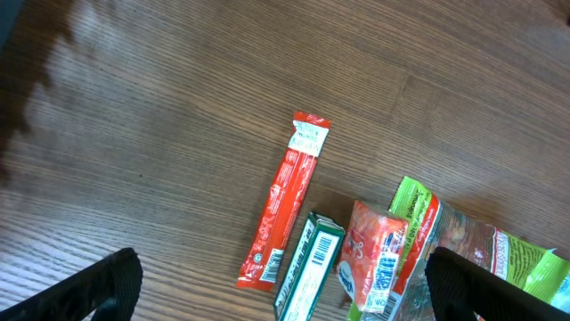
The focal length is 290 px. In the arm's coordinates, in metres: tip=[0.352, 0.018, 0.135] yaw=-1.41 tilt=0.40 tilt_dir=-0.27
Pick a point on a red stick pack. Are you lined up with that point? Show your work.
Red stick pack: pixel (288, 190)
Spot straight below the gripper: (252, 184)
Error right in the picture ≈ 0.028 m
Error up in the picture ≈ -0.004 m
Picture right, in the arm's axes = (cos(yaw), sin(yaw)) = (cos(-1.41), sin(-1.41)) = (0.160, -0.987)
Picture up, in the arm's axes = (-sin(yaw), cos(yaw)) = (0.987, 0.160)
Move = error right * picture right + error up * picture up = 0.028 * (0.160, -0.987) + (-0.004) * (0.987, 0.160) = (0.001, -0.028) m
Goal = tip + move = (0.352, 0.018) + (0.001, -0.028) = (0.353, -0.010) m
Length of the move = sqrt(0.001^2 + (-0.028)^2) = 0.028 m
Lined up (within 0.02 m)? 0.028 >= 0.02, so no
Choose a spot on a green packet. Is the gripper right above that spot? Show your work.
Green packet: pixel (319, 243)
Spot straight below the gripper: (252, 184)
Error right in the picture ≈ 0.049 m
Error up in the picture ≈ -0.042 m
Picture right, in the arm's axes = (cos(yaw), sin(yaw)) = (cos(-1.41), sin(-1.41)) = (0.160, -0.987)
Picture up, in the arm's axes = (-sin(yaw), cos(yaw)) = (0.987, 0.160)
Move = error right * picture right + error up * picture up = 0.049 * (0.160, -0.987) + (-0.042) * (0.987, 0.160) = (-0.034, -0.055) m
Goal = tip + move = (0.352, 0.018) + (-0.034, -0.055) = (0.318, -0.037) m
Length of the move = sqrt((-0.034)^2 + (-0.055)^2) = 0.065 m
Lined up (within 0.02 m)? 0.065 >= 0.02, so no
